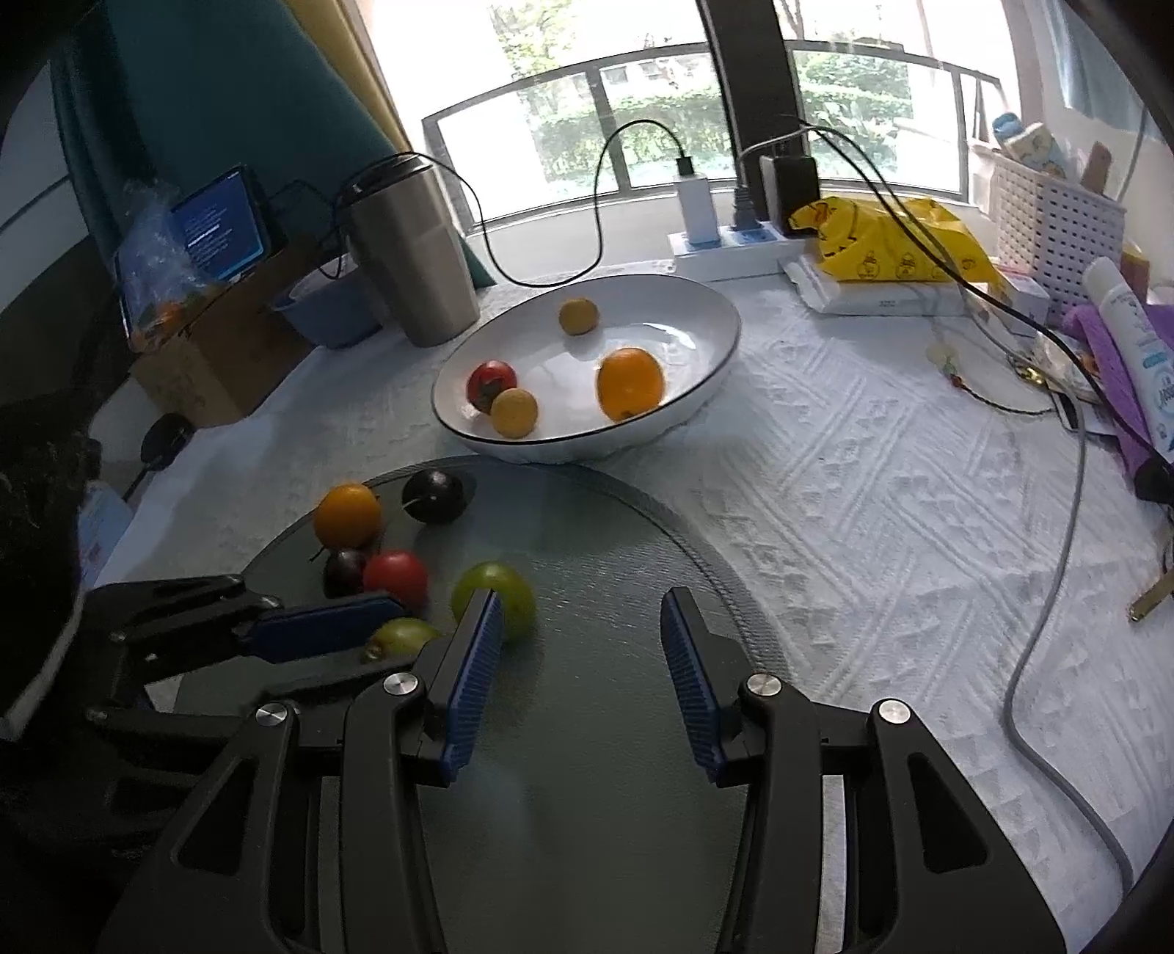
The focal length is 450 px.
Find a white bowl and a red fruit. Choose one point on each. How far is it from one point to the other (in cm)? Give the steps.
White bowl: at (679, 319), depth ≈ 26.5 cm
Red fruit: at (491, 379), depth ≈ 23.7 cm
Offset across the image ≈ 11.9 cm
Depth offset = 26.5 - 23.7 = 2.8 cm
Straight-line distance = √(offset across the image² + depth offset²) = √(11.9² + 2.8²) = 12.2 cm
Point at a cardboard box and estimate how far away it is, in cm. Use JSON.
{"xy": [226, 362], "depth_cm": 36.1}
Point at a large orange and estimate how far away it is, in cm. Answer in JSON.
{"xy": [348, 518], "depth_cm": 19.5}
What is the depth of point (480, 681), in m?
0.089
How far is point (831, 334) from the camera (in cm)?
23.3
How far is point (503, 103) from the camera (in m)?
1.356
